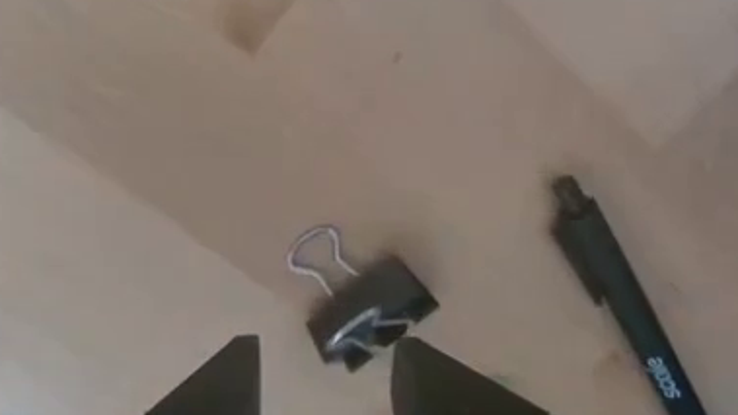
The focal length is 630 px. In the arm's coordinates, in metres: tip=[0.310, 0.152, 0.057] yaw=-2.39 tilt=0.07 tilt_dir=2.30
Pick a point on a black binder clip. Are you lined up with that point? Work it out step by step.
Black binder clip: at (380, 301)
Spot straight below the gripper: (320, 225)
Gap right in the image: about 0.018 m
Gap up in the image: about -0.021 m
Image right, in the arm's axes = (cos(yaw), sin(yaw)) = (cos(-2.39), sin(-2.39)) = (-0.731, -0.683)
Image up, in the arm's axes = (-sin(yaw), cos(yaw)) = (0.683, -0.731)
Move = gap right * image right + gap up * image up = 0.018 * (-0.731, -0.683) + (-0.021) * (0.683, -0.731) = (-0.028, 0.003) m
New position = tip + move = (0.310, 0.152) + (-0.028, 0.003) = (0.282, 0.155) m
Distance to move = sqrt((-0.028)^2 + 0.003^2) = 0.028 m
Lined up (within 0.02 m)? 0.028 >= 0.02, so no
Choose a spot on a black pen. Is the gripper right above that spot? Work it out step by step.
Black pen: at (583, 232)
Spot straight below the gripper: (320, 225)
Gap right in the image: about 0.070 m
Gap up in the image: about -0.001 m
Image right, in the arm's axes = (cos(yaw), sin(yaw)) = (cos(-2.39), sin(-2.39)) = (-0.731, -0.683)
Image up, in the arm's axes = (-sin(yaw), cos(yaw)) = (0.683, -0.731)
Move = gap right * image right + gap up * image up = 0.070 * (-0.731, -0.683) + (-0.001) * (0.683, -0.731) = (-0.052, -0.047) m
New position = tip + move = (0.310, 0.152) + (-0.052, -0.047) = (0.258, 0.105) m
Distance to move = sqrt((-0.052)^2 + (-0.047)^2) = 0.070 m
Lined up (within 0.02 m)? 0.070 >= 0.02, so no
